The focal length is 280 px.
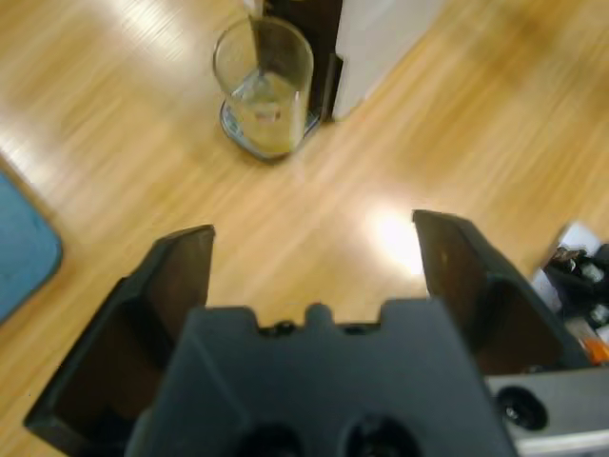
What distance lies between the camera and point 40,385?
0.266 m

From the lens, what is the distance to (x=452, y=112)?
0.326 m

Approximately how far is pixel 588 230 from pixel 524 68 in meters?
0.210

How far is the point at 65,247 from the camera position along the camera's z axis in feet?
0.925

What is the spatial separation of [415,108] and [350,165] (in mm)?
103

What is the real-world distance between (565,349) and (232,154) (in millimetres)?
306

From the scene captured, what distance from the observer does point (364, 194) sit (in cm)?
30.8

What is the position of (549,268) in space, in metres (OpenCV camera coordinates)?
(0.254, 0.023, 0.299)

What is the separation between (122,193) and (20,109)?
154 mm

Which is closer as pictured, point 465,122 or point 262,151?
point 262,151

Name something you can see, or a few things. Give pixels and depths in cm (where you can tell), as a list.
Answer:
- wooden table [457, 125]: 32.4 cm
- white coffee machine [381, 39]: 23.3 cm
- teal tray [24, 249]: 27.7 cm
- clear glass [264, 86]

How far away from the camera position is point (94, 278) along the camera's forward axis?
28.1cm

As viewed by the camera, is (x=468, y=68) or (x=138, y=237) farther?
(x=468, y=68)

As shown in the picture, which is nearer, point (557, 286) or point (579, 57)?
point (557, 286)

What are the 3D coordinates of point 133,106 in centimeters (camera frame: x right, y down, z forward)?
(-19.1, -15.2, 30.3)

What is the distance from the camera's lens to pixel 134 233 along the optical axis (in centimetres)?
28.8

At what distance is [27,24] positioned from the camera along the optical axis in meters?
0.307

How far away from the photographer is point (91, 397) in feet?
0.199
